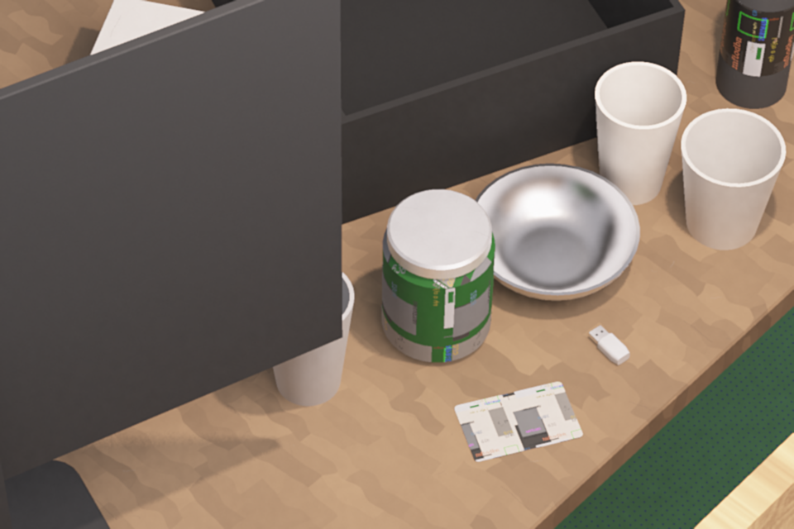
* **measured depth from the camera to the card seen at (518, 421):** 212 cm.
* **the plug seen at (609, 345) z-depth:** 216 cm.
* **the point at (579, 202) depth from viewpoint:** 224 cm.
